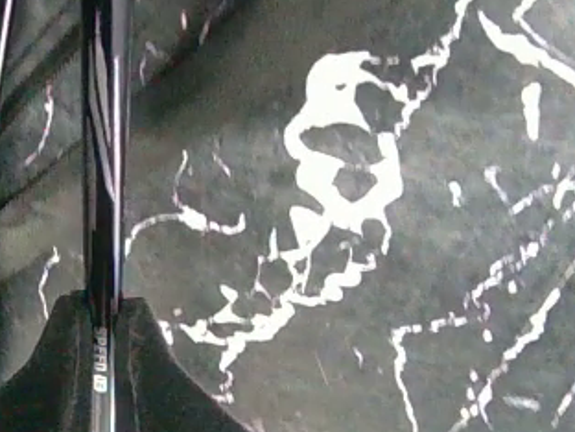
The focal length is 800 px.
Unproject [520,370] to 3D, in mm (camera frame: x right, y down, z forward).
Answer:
(53, 36, 204)

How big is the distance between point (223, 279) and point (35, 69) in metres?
0.072

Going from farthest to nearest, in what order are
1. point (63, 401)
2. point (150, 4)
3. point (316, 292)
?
point (316, 292), point (150, 4), point (63, 401)

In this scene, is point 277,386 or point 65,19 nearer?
point 65,19

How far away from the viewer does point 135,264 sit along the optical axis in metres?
0.207

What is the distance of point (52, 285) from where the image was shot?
0.702 ft

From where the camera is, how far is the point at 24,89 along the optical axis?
0.172 m

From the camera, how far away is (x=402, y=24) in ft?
0.490

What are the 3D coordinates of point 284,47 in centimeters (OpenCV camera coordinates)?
(-0.1, -3.2, 15.6)

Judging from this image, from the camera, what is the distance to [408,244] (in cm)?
18.5

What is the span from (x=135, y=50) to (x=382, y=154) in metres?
0.055

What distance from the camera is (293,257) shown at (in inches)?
7.63

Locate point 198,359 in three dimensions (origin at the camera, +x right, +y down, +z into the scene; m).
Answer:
(-0.026, 0.041, 0.229)

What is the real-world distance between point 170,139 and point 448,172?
0.192ft

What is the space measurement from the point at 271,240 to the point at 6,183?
6.8 cm

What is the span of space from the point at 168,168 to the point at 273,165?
0.025 meters

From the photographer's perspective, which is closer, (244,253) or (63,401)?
(63,401)

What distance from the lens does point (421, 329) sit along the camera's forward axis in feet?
0.662

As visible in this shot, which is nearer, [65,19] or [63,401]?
[63,401]

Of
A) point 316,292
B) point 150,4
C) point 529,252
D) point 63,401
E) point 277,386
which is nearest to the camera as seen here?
point 63,401

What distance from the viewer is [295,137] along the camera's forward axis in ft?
0.559

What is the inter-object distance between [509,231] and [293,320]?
5.9cm

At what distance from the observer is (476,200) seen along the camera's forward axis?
0.567 ft
